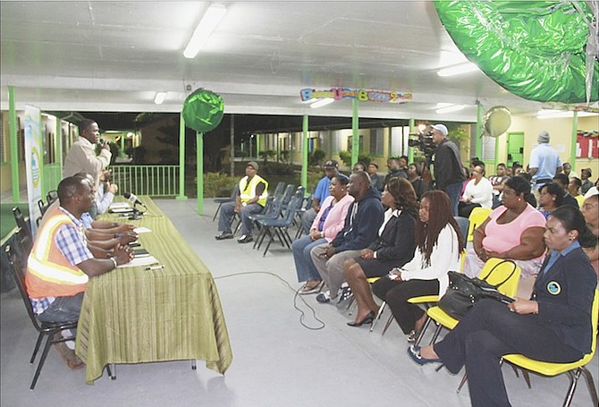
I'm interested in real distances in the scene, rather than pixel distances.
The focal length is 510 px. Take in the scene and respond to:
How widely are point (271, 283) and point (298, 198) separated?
2.21 meters

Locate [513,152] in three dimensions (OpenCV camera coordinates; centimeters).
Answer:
(685, -163, 1641)

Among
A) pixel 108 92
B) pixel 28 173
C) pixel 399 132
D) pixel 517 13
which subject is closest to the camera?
pixel 517 13

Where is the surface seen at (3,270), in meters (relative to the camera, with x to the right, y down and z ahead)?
(-2.89, 0.65, 5.01)

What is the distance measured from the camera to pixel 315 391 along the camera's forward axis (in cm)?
306

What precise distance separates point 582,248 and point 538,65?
1188 millimetres

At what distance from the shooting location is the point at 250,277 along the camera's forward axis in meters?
5.65

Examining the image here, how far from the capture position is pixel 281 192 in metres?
9.12

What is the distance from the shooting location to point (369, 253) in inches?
166

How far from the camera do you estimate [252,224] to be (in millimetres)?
7855

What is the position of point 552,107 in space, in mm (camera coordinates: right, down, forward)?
(6020, -2272, 12188)

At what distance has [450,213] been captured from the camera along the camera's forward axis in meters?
3.62

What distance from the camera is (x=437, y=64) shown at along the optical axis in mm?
7508

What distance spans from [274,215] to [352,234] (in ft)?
9.80

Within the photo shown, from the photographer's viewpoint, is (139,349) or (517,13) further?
(139,349)

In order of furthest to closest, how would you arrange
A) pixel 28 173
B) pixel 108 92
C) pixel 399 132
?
pixel 399 132
pixel 108 92
pixel 28 173

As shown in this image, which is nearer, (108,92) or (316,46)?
(316,46)

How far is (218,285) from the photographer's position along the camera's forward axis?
17.4 feet

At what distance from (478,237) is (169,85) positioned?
701 centimetres

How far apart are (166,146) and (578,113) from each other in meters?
13.0

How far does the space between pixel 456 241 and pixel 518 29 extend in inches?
75.9

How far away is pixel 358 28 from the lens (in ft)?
17.2

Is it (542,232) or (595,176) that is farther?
(595,176)
